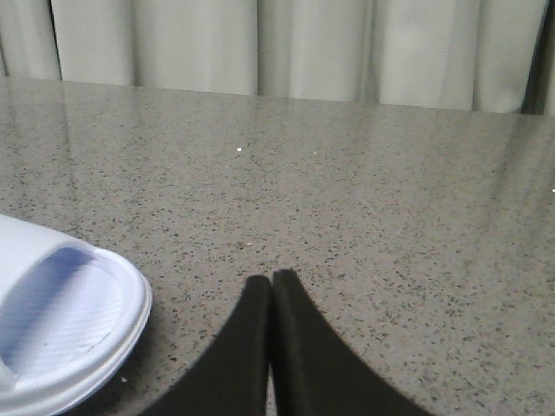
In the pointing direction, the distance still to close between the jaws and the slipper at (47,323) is 5.9 cm.
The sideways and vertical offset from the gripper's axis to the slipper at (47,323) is 9.2 cm left and 4.9 cm down.
